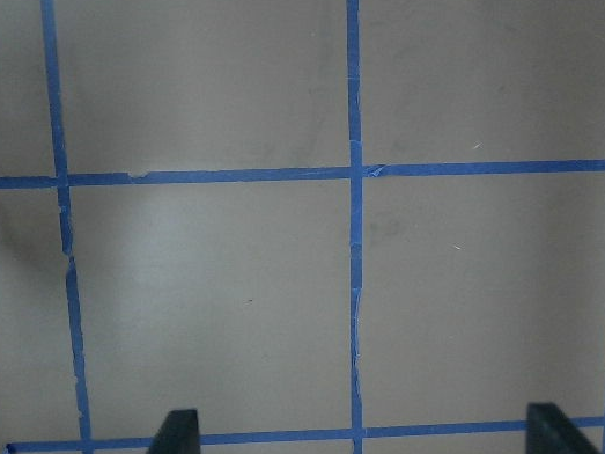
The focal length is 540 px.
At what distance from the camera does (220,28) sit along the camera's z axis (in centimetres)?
43.0

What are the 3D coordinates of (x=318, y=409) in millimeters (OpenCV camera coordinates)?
(15, 164, 484)

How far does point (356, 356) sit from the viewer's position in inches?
18.75

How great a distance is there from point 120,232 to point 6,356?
150mm

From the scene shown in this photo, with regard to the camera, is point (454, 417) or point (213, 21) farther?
point (454, 417)

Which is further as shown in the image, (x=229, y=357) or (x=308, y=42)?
(x=229, y=357)

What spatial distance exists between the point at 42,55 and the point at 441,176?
0.34 meters

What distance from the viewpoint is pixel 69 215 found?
1.483 feet

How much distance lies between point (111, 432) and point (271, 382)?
0.489ft

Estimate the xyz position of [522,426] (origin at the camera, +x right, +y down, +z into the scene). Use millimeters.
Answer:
(203, 184, 490)

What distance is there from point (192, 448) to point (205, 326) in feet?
1.10

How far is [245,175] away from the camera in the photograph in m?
0.45

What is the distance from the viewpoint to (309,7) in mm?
428

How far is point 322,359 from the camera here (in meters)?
0.48

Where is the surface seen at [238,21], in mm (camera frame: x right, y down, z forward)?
(-51, -164, 429)

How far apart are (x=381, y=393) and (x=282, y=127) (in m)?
0.25

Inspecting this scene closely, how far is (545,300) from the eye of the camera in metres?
0.47

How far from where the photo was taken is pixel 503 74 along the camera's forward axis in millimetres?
439

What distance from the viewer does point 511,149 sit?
0.45 m

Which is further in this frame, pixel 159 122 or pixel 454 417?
pixel 454 417

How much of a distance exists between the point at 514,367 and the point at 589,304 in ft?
0.29
